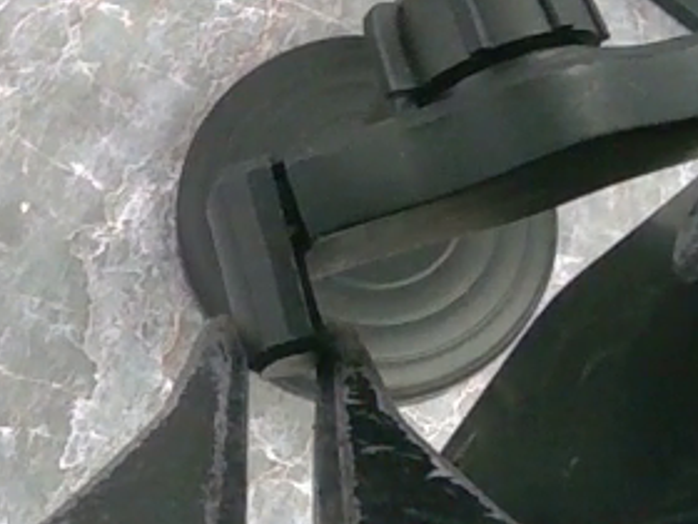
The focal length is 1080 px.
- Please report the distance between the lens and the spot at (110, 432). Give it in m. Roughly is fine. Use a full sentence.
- From where the picture was taken, the spot at (110, 432) is about 0.30 m away.
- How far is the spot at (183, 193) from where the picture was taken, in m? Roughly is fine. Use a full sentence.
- Seen from the camera, the spot at (183, 193) lies at a depth of 0.32 m.
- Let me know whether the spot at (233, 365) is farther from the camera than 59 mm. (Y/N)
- Y
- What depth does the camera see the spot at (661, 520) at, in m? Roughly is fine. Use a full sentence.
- Relative to the camera, the spot at (661, 520) sits at a depth of 0.08 m.
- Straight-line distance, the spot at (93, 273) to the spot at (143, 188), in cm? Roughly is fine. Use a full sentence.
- From the spot at (93, 273) to the spot at (143, 188) it is 3 cm.
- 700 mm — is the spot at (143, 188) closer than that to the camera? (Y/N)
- Y
